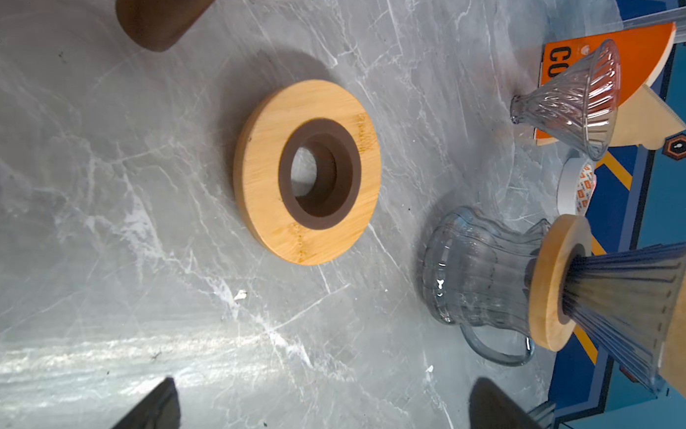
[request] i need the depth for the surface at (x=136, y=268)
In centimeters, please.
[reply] Roughly 15.9cm from the viewpoint.
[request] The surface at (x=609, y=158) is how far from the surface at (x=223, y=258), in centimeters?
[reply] The distance is about 82.7cm.
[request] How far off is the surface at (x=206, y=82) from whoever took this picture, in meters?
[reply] Looks like 0.168m.
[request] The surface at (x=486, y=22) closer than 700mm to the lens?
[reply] Yes.
